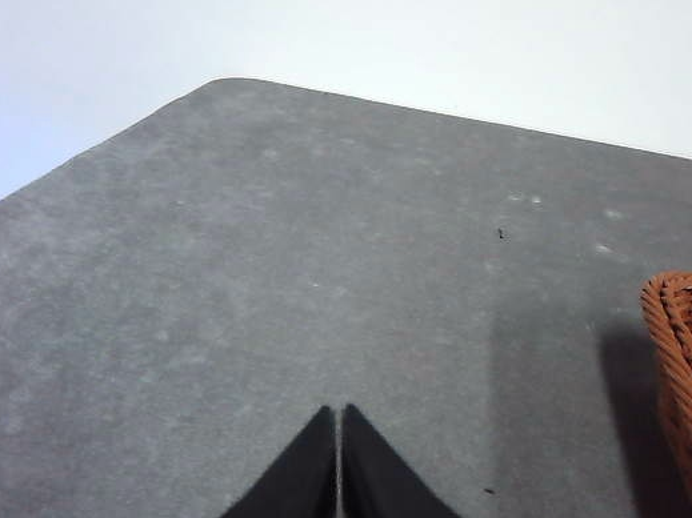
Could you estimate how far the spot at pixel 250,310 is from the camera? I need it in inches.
The depth is 14.1 in.
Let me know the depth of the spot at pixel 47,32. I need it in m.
Looks like 0.778 m.
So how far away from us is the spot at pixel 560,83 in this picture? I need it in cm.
It's 69.6 cm away.
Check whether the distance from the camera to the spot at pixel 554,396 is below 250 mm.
no
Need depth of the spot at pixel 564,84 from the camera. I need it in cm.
Its depth is about 69.6 cm.
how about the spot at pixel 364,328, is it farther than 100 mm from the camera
yes
